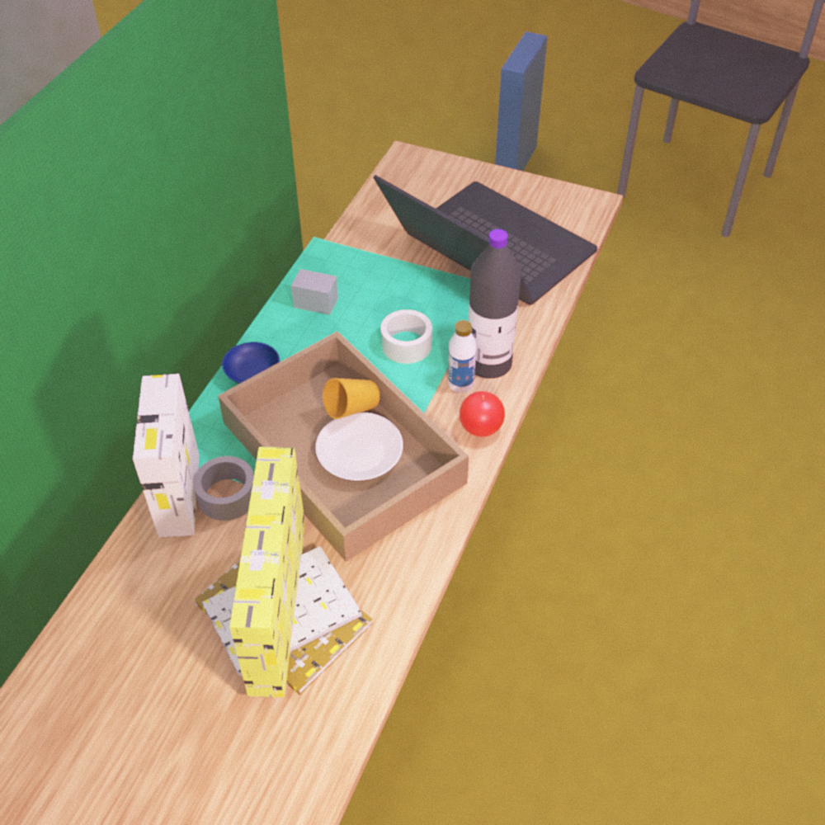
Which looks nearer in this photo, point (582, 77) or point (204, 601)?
point (204, 601)

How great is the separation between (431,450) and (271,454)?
0.370m

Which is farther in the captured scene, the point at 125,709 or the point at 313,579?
the point at 313,579

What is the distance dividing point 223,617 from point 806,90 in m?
3.391

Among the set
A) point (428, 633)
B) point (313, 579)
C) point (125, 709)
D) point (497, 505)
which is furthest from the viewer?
point (497, 505)

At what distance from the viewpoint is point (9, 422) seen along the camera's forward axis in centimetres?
191.4

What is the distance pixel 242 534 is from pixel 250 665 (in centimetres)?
33.3

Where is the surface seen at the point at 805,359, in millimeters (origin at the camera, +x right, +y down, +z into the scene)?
(1160, -157, 3155)

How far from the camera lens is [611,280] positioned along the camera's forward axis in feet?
11.106

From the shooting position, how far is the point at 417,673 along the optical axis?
2.499m

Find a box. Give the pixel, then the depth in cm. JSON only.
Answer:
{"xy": [167, 455], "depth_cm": 162.3}

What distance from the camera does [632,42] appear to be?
4.312 metres

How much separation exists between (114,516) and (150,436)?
2.597 feet

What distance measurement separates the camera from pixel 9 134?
1.695 m

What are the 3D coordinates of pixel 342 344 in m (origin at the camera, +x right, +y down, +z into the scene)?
(-0.129, -0.126, 1.974)

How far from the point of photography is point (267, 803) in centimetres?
149.1

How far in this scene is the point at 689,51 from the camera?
11.181ft

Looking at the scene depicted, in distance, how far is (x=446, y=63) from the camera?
13.827 feet
